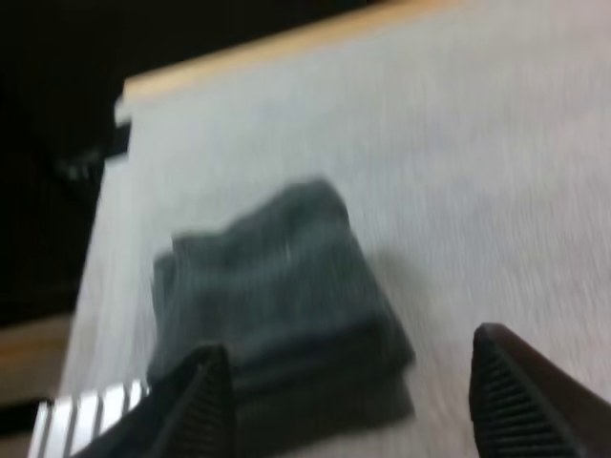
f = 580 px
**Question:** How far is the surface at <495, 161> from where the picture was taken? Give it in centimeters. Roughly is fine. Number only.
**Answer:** 48

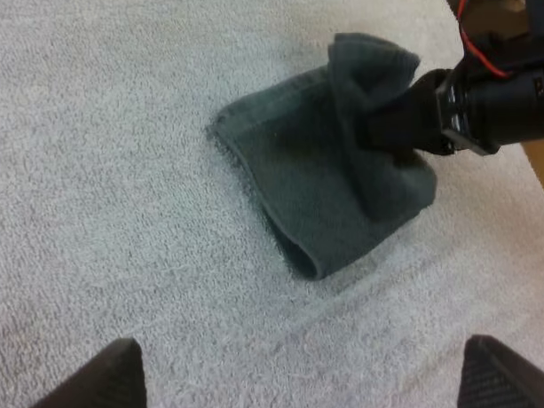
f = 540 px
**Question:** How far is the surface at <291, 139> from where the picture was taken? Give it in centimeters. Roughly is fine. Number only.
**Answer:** 38

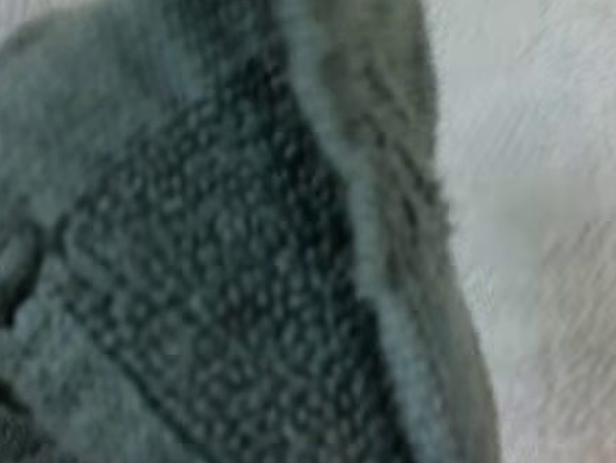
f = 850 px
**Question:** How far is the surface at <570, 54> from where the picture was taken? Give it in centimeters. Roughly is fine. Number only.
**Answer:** 29

